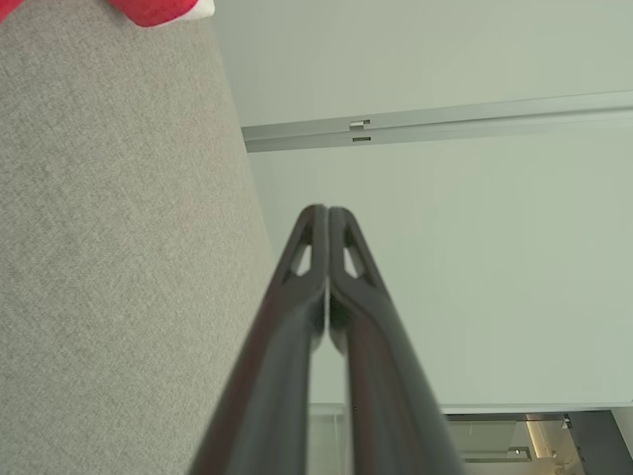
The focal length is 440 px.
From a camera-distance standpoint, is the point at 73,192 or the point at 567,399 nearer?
the point at 73,192

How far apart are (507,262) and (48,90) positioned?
0.984 metres

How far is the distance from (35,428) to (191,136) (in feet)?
0.643

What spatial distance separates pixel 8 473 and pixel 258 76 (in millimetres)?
658

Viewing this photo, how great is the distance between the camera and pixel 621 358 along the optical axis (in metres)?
1.194

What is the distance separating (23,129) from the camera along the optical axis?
0.527ft

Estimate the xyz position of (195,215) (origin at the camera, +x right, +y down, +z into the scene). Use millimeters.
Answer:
(-86, -16, 310)

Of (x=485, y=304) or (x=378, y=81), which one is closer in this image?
(x=378, y=81)

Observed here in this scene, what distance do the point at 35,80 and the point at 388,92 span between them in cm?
64.1

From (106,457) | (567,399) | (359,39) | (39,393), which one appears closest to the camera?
(39,393)

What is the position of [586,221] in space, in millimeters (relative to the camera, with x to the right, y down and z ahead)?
(550, -34, 897)

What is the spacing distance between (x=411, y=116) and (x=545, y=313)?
65.2cm

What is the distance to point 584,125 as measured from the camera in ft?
2.435

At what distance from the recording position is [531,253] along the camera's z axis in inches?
38.07

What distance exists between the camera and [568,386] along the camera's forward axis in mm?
1292

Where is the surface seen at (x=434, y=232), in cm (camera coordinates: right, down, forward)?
(25.1, -1.3, 94.1)

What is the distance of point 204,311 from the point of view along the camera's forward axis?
321 mm

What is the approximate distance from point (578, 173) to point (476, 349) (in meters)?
0.568

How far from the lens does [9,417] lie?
0.540 ft

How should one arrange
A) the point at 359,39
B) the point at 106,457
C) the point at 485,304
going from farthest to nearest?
the point at 485,304 → the point at 359,39 → the point at 106,457

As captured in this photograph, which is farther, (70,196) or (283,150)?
(283,150)

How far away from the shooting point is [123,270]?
0.227 metres

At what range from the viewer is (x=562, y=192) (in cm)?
85.3
